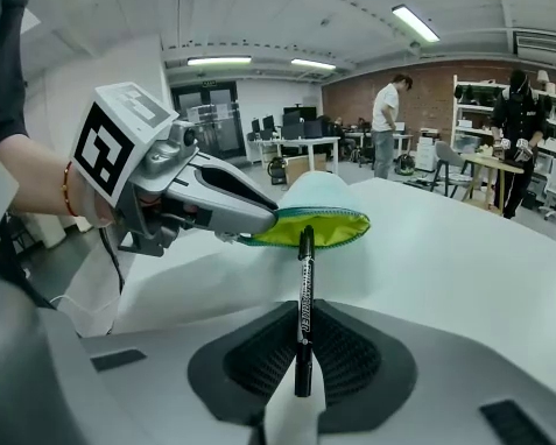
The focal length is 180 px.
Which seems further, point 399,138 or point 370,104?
point 370,104

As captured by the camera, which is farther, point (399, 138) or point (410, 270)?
point (399, 138)

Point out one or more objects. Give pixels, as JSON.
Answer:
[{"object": "black pen", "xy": [304, 274]}]

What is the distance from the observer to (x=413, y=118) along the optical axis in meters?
3.027

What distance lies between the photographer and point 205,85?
3736 millimetres

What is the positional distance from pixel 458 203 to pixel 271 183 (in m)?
3.173

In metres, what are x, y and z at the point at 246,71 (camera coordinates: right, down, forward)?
(-0.987, -4.027, 3.884)

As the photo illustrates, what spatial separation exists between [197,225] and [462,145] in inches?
157.82

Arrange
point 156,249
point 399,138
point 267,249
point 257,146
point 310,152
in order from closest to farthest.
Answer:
point 156,249 → point 267,249 → point 310,152 → point 399,138 → point 257,146

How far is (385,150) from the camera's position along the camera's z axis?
5.776 ft

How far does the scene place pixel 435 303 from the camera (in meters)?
0.118

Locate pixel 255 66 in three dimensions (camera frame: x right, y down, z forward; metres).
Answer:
(-0.693, -3.878, 3.575)

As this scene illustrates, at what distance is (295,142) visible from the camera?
101.44 inches

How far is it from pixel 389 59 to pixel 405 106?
4.224ft

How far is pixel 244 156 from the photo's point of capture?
5403 mm

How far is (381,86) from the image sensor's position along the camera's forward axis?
338.7 cm

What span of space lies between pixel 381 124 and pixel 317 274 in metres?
2.171

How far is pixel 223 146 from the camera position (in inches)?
199.58
